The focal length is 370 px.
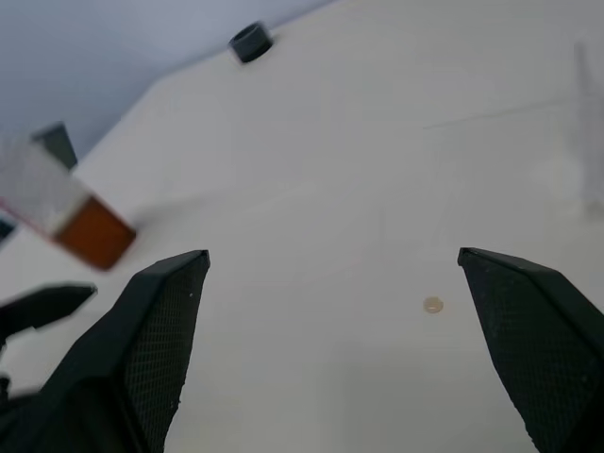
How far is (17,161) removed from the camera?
31.6cm

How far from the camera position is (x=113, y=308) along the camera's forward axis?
0.067m

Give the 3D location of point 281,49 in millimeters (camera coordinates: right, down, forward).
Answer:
(-22, -276, 572)

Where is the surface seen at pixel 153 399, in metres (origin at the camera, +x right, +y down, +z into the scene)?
(-0.025, 0.031, 0.066)

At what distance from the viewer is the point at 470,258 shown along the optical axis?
9.6 centimetres

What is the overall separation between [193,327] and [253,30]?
60.1 cm

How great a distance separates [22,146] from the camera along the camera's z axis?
12.56 inches

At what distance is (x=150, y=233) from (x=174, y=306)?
0.327m

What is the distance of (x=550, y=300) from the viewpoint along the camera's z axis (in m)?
0.068

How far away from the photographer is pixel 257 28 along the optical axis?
23.13 inches

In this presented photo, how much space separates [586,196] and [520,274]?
0.148m

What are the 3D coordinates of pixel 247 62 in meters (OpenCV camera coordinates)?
(-0.079, -0.270, 0.605)

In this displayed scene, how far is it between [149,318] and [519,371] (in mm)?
74

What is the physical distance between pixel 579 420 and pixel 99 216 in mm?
393

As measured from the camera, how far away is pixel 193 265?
0.092 meters

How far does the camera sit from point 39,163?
32.8 cm

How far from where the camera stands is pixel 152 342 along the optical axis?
2.58 inches
